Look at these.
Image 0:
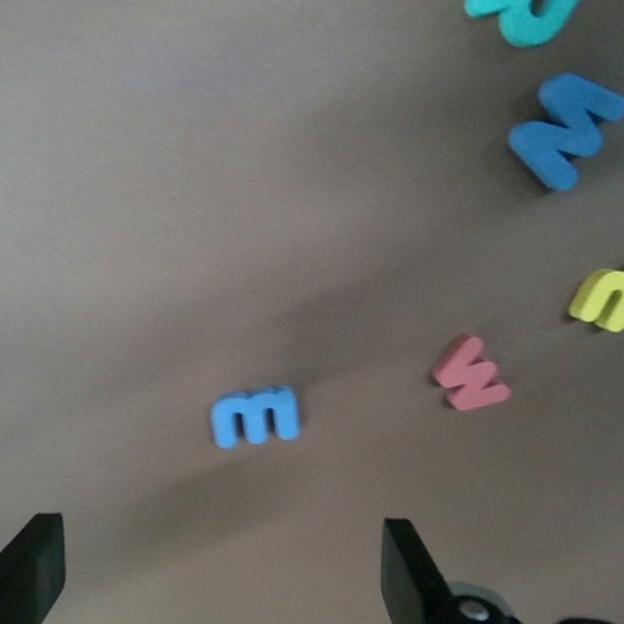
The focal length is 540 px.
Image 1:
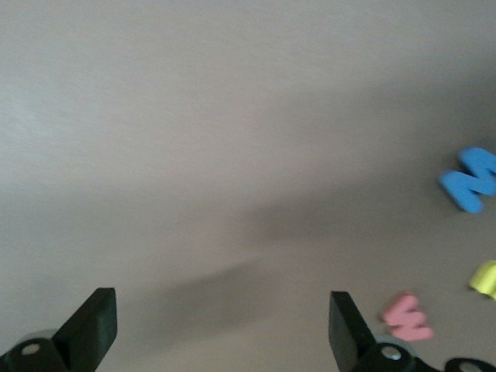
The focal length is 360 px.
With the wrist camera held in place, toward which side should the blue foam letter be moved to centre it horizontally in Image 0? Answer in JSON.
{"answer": "left"}
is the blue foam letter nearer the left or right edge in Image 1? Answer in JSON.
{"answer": "right"}
